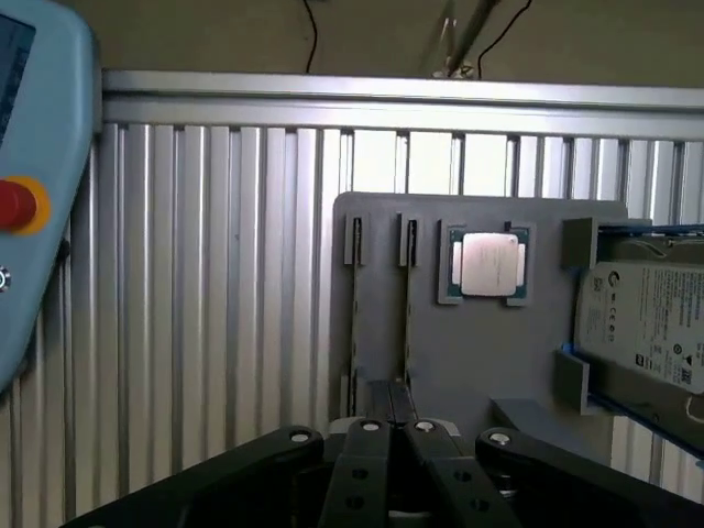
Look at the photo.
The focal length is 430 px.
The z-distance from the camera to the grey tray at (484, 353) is 31 centimeters.
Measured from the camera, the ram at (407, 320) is 30 centimeters away.
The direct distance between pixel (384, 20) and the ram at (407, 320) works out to 107 centimeters.
